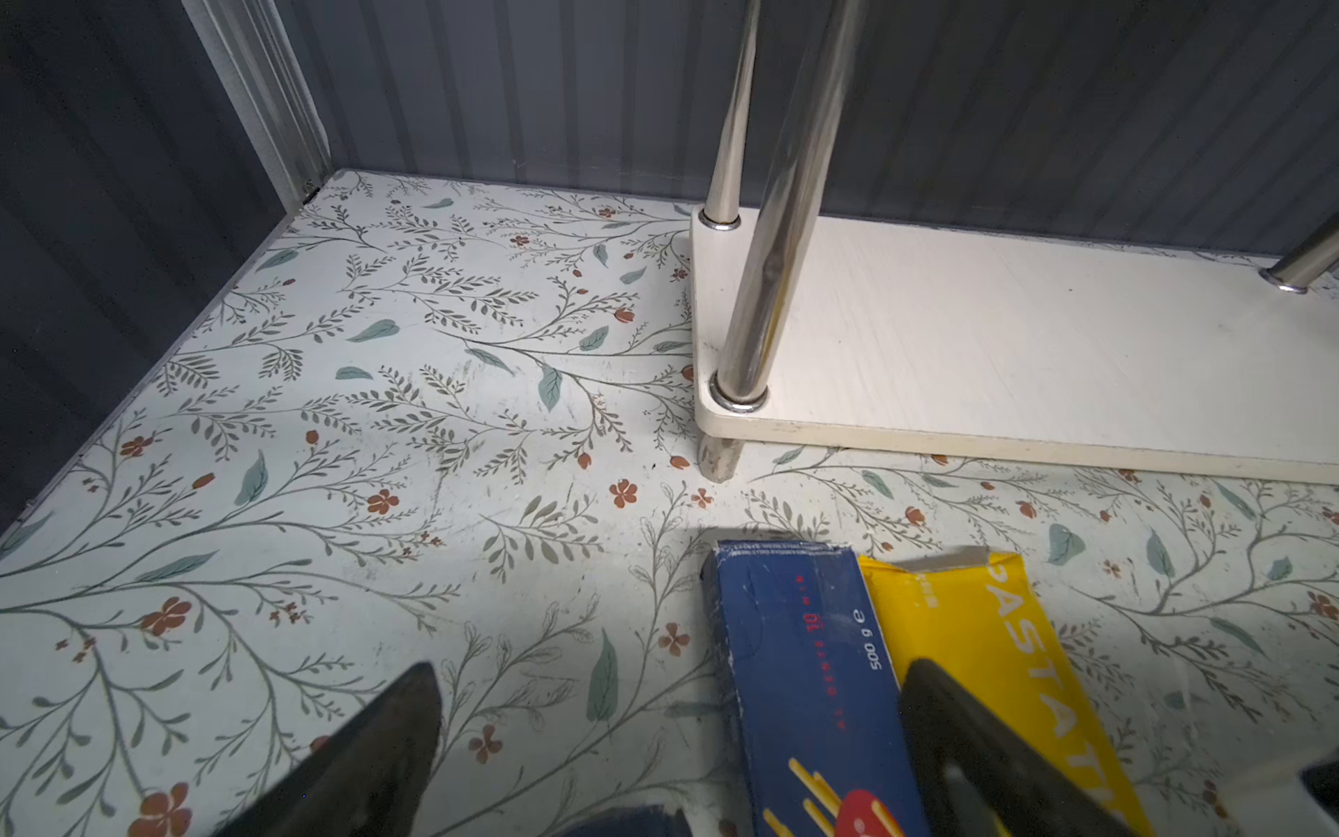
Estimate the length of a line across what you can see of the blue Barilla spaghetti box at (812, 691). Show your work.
Physical size ≈ 6.7 cm
Edges: (733, 708), (893, 674)
Size in pixels = √((893 − 733)² + (708 − 674)²) = 164 px
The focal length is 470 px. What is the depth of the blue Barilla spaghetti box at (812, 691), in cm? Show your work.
Distance from the camera = focal length × physical size / size in pixels = 470 × 6.7 / 164 = 19.2 cm
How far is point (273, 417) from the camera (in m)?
0.275
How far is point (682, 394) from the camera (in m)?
0.323
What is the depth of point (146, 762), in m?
0.177
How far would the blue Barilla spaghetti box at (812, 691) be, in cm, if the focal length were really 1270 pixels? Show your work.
Distance from the camera = focal length × physical size / size in pixels = 1270 × 6.7 / 164 = 51.9 cm
